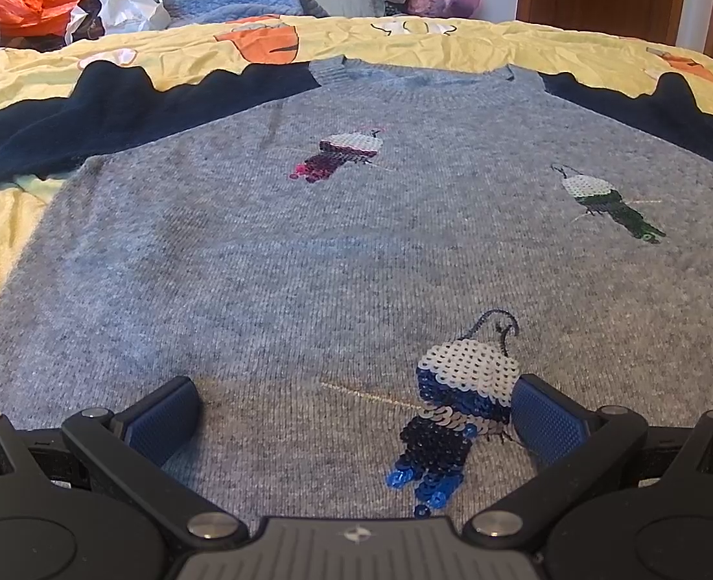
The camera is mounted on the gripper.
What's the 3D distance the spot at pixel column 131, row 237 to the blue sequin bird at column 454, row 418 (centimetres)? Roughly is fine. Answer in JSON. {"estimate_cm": 15}
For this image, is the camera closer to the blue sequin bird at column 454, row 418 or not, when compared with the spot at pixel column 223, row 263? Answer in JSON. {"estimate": true}
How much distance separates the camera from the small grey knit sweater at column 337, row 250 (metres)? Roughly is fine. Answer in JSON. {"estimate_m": 0.19}
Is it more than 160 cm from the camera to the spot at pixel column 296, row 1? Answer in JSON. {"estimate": false}
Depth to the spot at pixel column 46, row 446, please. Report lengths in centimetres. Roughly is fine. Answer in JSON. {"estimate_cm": 8}
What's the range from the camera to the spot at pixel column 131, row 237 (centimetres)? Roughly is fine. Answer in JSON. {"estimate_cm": 19}
